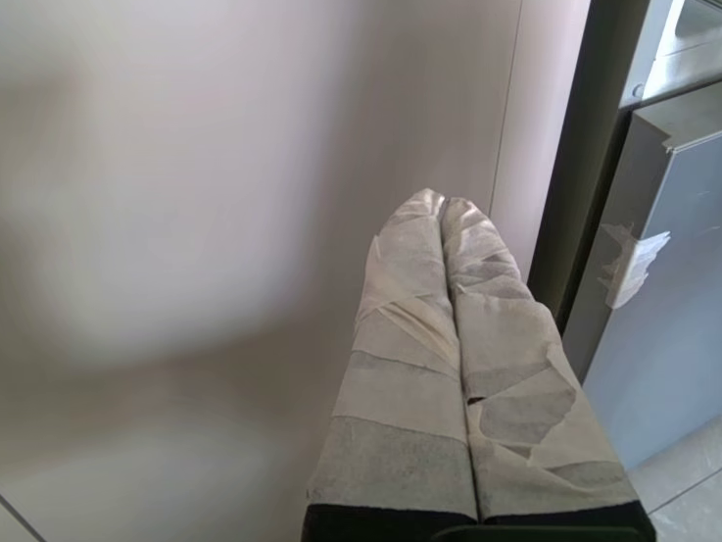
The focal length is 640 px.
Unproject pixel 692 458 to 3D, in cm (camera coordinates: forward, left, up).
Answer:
(117.9, -61.2, -34.6)

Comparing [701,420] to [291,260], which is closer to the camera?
[291,260]

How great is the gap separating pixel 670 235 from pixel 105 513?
1.991 ft

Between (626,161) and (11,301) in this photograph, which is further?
(626,161)

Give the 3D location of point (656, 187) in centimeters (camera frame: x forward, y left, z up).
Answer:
(52.8, -24.7, 7.0)

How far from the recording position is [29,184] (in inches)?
14.72

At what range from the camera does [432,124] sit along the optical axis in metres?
0.480

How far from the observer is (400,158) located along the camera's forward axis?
19.25 inches

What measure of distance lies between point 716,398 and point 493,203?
2.515 ft

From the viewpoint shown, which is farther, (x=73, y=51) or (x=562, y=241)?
(x=562, y=241)

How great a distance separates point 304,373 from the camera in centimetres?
63.4

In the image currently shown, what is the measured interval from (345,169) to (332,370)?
0.825 feet

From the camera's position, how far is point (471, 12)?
16.73 inches

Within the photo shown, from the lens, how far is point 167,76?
1.193ft

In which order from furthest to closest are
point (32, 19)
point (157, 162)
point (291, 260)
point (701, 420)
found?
point (701, 420) > point (291, 260) > point (157, 162) > point (32, 19)

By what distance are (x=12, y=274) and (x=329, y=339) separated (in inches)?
11.17

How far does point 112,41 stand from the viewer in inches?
13.29

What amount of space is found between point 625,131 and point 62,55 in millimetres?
453

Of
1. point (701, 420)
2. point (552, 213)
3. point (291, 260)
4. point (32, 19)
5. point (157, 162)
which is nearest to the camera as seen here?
point (32, 19)

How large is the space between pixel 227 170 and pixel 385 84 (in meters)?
0.121

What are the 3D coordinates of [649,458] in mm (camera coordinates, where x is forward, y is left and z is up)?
(1180, -533, -345)

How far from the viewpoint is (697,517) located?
1108mm

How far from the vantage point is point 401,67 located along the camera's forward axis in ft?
1.411
